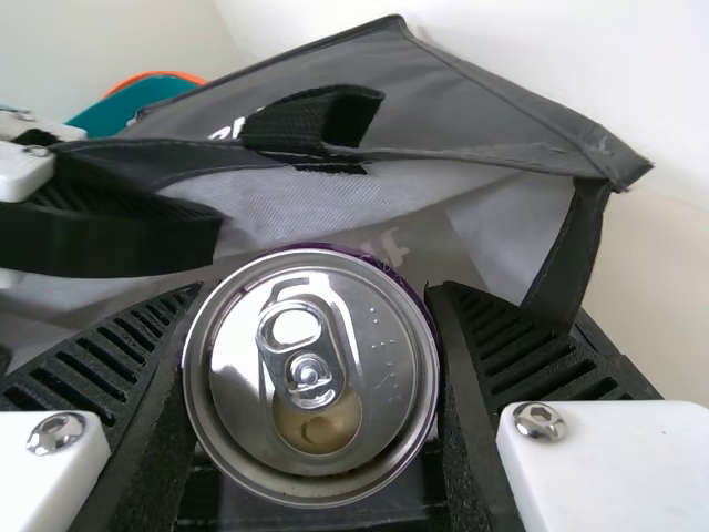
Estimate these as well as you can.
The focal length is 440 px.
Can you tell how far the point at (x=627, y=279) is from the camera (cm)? Depth: 33.4 cm.
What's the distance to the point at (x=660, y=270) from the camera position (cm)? Its depth is about 33.1 cm.
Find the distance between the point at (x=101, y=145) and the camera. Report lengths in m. Depth: 0.153 m.
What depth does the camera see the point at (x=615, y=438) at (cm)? 6.1 cm.
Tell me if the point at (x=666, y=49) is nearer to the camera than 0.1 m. No
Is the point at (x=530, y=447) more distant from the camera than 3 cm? Yes
